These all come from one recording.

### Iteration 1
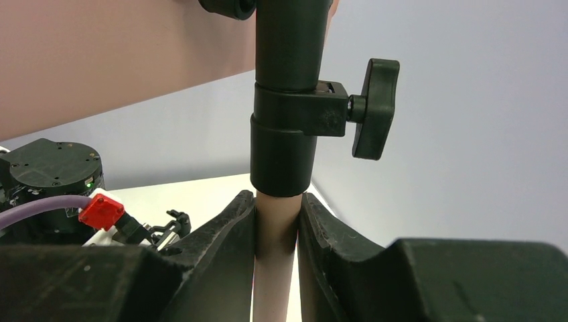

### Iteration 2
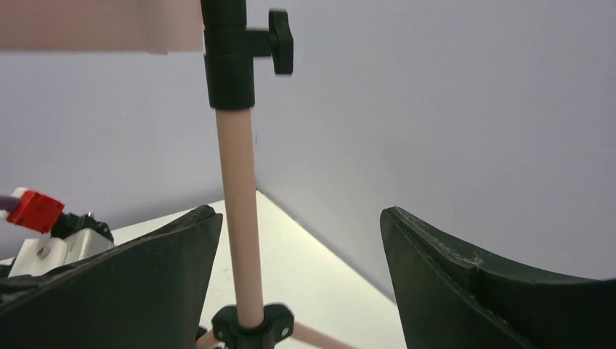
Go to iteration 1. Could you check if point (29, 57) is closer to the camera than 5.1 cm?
No.
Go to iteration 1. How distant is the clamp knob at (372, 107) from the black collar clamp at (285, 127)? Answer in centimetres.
approx 2.9 cm
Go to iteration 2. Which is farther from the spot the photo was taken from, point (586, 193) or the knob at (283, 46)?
Point (586, 193) is further.
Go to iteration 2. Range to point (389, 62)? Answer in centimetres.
The depth is 48.5 cm.
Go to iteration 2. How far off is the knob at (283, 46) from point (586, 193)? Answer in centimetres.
Just about 34.3 cm.
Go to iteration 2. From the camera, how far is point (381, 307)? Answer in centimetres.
57.3 cm, roughly.
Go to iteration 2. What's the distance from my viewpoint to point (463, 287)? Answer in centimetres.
The camera is 7.5 cm from point (463, 287).
